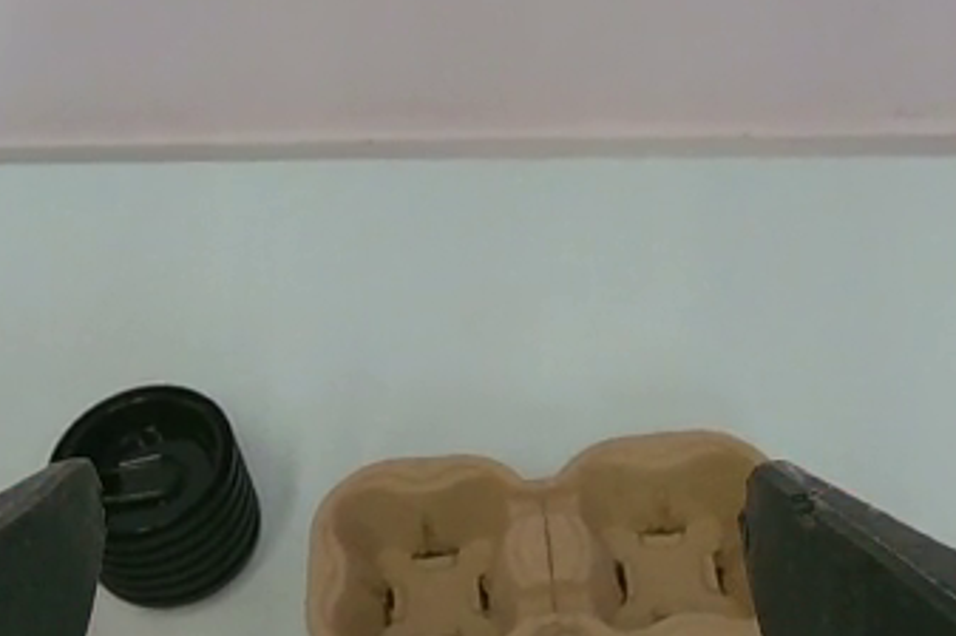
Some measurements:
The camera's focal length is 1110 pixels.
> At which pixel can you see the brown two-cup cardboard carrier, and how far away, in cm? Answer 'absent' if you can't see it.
(534, 566), 47 centimetres
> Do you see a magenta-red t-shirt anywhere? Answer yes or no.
No
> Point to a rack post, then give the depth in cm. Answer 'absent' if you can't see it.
absent
